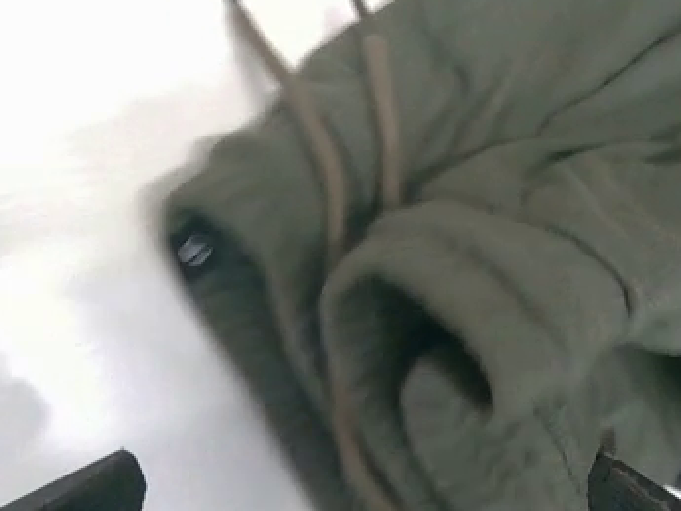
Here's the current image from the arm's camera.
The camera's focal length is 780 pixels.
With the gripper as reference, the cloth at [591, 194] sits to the right.
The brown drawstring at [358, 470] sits 0.080 metres from the gripper's fingertips.
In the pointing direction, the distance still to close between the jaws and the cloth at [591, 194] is 0.095 metres.
